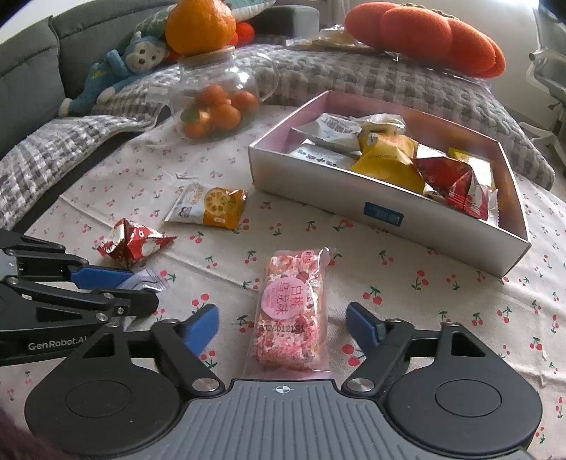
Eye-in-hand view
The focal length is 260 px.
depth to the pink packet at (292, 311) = 138mm
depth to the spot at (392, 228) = 198mm
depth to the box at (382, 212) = 193mm
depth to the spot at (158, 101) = 311mm
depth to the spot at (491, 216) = 168mm
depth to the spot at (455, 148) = 273mm
